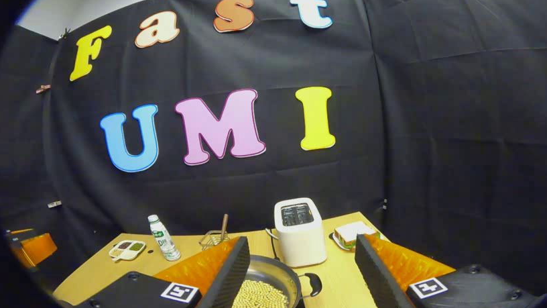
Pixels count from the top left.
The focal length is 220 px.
Tell me the distance between the camera and the point at (125, 128). Round it. Don't use digits. eighty-eight centimetres
Tell me the distance between the camera and the point at (460, 80). Round it. Don't use digits. sixty centimetres
Tell me the distance between the camera and the point at (261, 268). Round it. Don't use digits. forty-nine centimetres
Tell me the distance between the camera and the point at (196, 76). Round it. Don't use digits. ninety-two centimetres
Tell me the distance between the camera and the point at (448, 72). Round it. Don't use digits. sixty-five centimetres
